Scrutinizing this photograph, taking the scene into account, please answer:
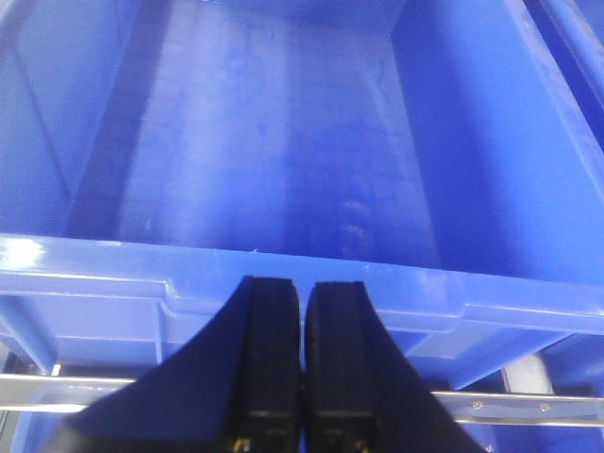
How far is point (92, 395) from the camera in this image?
289 millimetres

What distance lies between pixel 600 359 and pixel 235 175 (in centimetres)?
32.3

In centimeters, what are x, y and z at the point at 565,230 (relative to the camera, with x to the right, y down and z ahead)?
(16.3, 1.7, 27.7)

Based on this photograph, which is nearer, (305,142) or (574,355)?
(574,355)

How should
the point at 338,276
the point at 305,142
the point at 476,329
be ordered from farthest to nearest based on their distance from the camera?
the point at 305,142, the point at 476,329, the point at 338,276

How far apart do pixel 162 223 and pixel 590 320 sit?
0.295 m

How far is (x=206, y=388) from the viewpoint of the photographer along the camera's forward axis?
72 millimetres

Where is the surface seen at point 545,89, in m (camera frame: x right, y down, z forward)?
(0.168, -0.074, 0.309)

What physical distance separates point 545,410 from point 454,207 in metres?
0.169

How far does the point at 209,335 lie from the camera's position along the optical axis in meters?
0.090

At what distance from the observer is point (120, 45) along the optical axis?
46.9 centimetres

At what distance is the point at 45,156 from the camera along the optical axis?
311 millimetres

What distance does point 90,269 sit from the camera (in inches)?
6.74

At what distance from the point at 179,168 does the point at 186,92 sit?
0.329 ft

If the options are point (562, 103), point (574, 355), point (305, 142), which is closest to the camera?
point (562, 103)

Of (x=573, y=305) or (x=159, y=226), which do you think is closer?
(x=573, y=305)

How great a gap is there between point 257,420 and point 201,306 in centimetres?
10.4

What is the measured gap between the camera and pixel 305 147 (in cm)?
46.2

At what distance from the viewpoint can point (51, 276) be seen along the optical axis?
0.167 meters

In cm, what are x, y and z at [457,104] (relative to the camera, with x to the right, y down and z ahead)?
(14.8, -8.7, 41.7)

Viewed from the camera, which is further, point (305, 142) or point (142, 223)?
point (305, 142)

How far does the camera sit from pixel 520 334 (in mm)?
261

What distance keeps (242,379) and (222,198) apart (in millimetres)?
332
